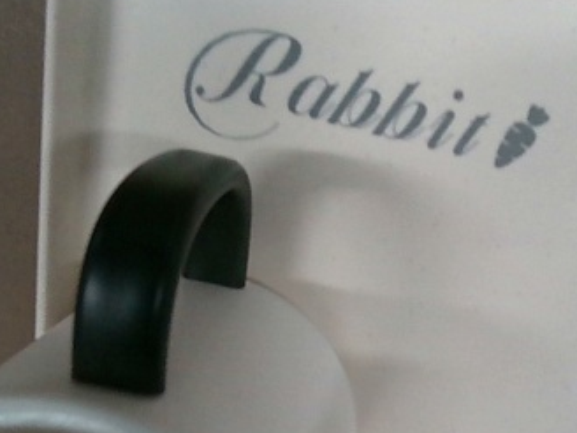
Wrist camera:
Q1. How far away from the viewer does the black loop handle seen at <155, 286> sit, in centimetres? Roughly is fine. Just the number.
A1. 11

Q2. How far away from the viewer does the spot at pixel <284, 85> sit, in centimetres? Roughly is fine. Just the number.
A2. 17

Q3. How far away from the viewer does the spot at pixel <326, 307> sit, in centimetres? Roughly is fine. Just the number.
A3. 19

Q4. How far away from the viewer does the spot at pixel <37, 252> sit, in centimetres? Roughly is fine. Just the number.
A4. 20

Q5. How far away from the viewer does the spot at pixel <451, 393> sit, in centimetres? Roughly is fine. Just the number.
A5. 19

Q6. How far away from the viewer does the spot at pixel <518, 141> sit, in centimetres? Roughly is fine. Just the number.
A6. 16

